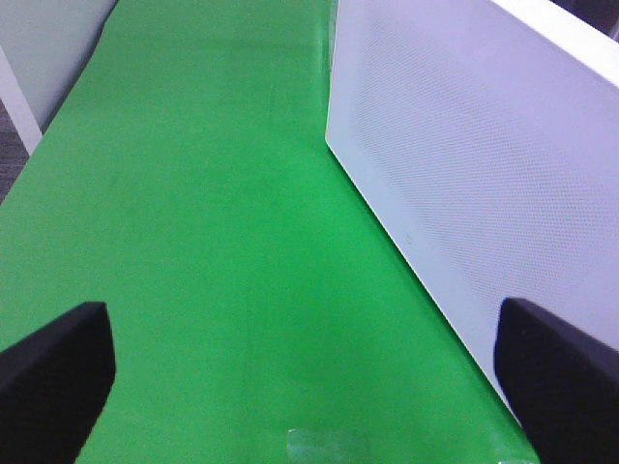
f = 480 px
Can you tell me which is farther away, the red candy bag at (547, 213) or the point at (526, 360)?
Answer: no red candy bag visible
